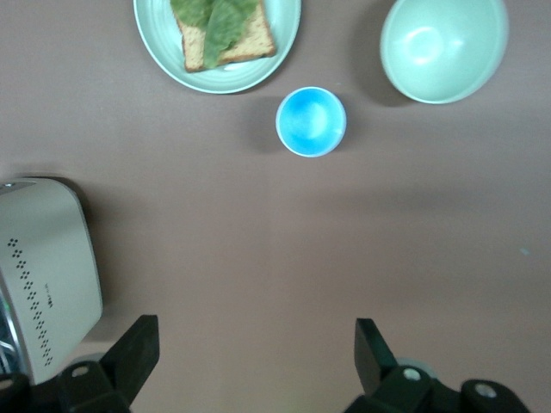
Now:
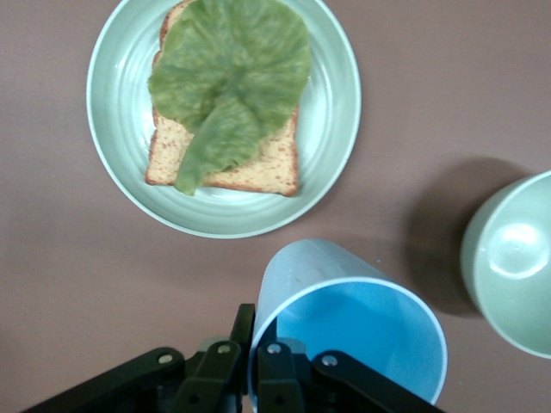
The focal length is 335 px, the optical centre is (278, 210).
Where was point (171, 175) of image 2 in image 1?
[200, 61]
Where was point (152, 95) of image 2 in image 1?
[175, 13]
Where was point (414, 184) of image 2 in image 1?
[348, 26]
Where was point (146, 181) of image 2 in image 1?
[186, 70]
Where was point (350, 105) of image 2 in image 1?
out of view
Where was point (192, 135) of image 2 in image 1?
[204, 32]
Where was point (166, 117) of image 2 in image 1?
[187, 25]
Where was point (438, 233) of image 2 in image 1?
[371, 55]
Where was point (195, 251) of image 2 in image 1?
[226, 110]
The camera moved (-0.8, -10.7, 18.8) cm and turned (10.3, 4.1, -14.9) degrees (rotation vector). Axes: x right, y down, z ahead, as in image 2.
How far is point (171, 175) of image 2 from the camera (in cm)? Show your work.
In image 1: (200, 61)
Lens distortion: small
With the camera's turn undone = (200, 61) rotated by (-10.3, -4.1, 14.9) degrees = (212, 109)
Shift in y = 109 − 175 = -66 px
Pixels from centre = 109 − 210 = -101 px
Depth = (focal length × move down − pixels from centre × move ahead) ÷ shift = (335 × (-10.7) − (-101) × 18.8) ÷ (-66) = (-3584.5 − (-1898.8)) ÷ (-66) = -1685.7 ÷ (-66) = 25.5 cm
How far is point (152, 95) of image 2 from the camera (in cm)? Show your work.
In image 1: (175, 13)
Lens distortion: small
With the camera's turn undone = (175, 13) rotated by (-10.3, -4.1, 14.9) degrees = (202, 63)
Shift in x = 202 − 152 = 50 px
Pixels from centre = 202 − 278 = -76 px
Depth = (focal length × move right − pixels from centre × move ahead) ÷ shift = (335 × (-0.8) − (-76) × 18.8) ÷ 50 = (-268 − (-1428.8)) ÷ 50 = 1160.8 ÷ 50 = 23.2 cm
